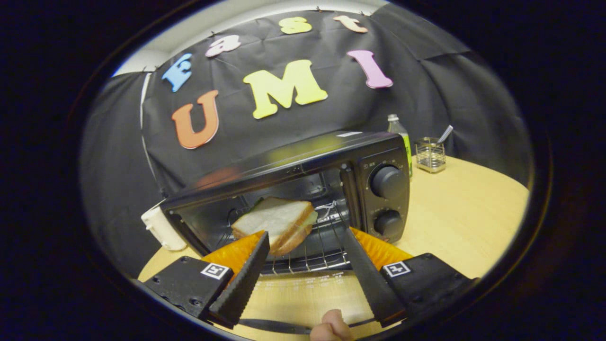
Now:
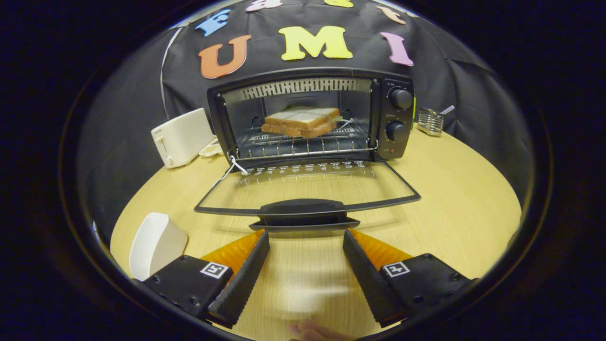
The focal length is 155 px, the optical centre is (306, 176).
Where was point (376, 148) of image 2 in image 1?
hidden
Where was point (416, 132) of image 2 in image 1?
[417, 172]
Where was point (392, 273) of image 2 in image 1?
on the gripper
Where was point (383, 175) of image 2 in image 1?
hidden
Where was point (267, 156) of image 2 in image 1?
hidden
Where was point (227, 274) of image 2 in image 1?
on the gripper
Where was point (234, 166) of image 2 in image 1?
hidden
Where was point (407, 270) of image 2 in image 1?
on the gripper
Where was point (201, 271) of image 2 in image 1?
on the gripper
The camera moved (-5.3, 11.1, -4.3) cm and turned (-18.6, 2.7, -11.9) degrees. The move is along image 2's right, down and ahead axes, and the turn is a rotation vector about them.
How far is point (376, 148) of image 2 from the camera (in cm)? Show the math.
Match in image 1: hidden, so can't triangulate
Depth ≈ 22.8 cm
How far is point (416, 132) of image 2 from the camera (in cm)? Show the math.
Match in image 1: (417, 172)
Lens distortion: too large to triangulate
Depth ≈ 43.0 cm
